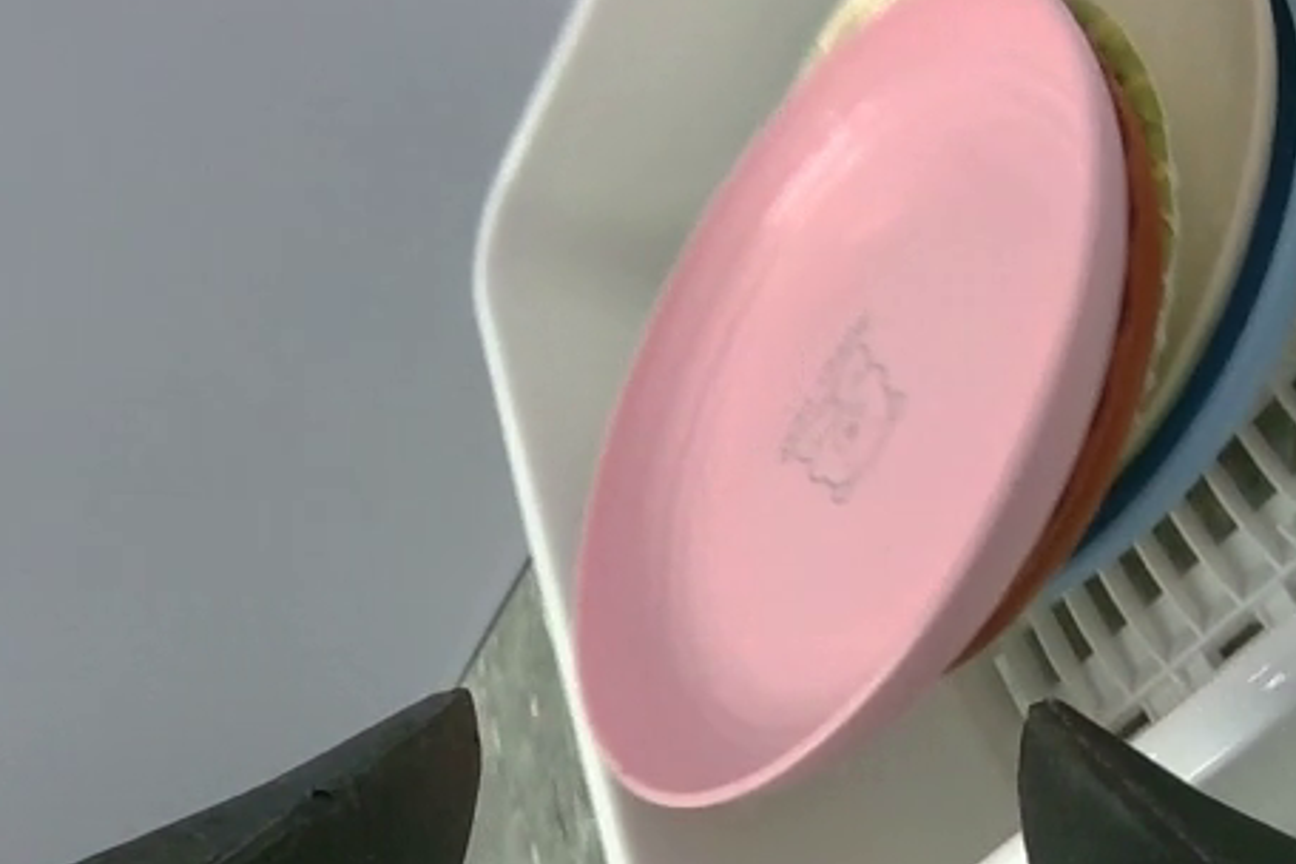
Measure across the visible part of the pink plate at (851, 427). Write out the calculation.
Physical span ≈ 18.2 cm
Edges: (657, 799), (1056, 1)
Apparent span = sqrt((1056 - 657)^2 + (799 - 1)^2) = 892 px
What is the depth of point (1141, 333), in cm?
20.2
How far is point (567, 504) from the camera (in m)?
0.363
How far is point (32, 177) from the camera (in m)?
0.491
